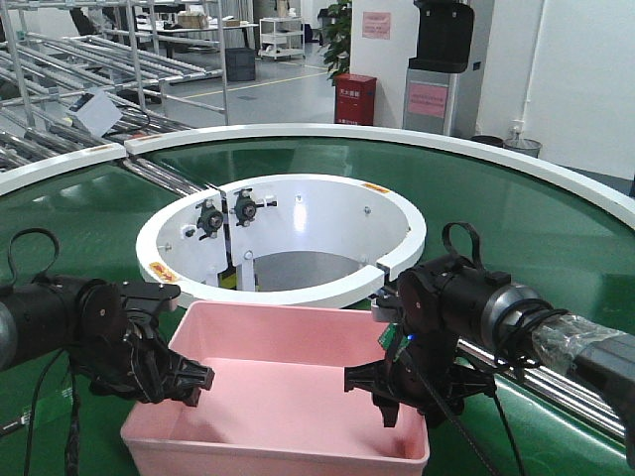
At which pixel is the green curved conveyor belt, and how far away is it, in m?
(547, 235), 1.135 m
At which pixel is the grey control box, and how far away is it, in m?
(96, 107), 1.966 m
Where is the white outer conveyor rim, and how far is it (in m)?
(609, 192), 1.244 m
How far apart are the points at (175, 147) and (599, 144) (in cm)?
285.1
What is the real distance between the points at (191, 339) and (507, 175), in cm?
117.7
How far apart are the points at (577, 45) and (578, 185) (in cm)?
226.2
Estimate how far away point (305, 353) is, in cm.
73.6
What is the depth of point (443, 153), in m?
1.674
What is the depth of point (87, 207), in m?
1.292
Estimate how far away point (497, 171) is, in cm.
155.2
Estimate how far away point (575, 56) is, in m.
3.128
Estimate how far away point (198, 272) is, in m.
1.263
